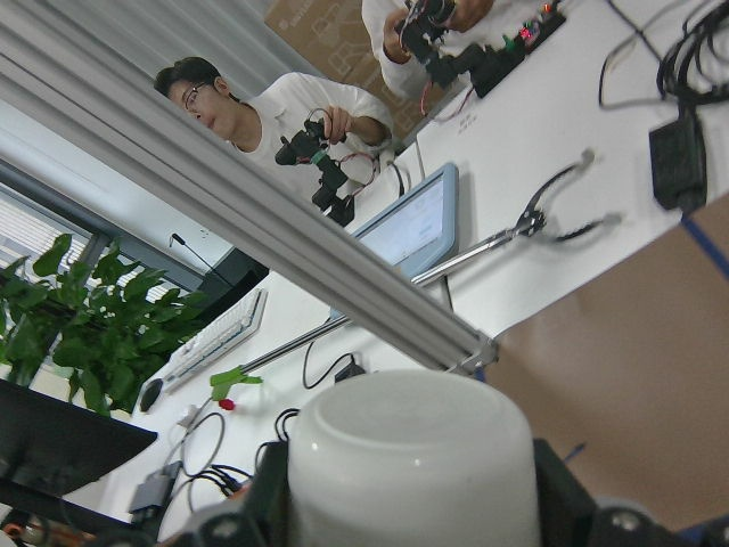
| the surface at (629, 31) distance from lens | 80.0 cm. |
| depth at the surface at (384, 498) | 11.2 cm. |
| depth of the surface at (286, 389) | 101.5 cm. |
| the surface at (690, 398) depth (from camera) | 39.7 cm. |
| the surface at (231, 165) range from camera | 40.2 cm. |
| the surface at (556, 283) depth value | 65.3 cm. |
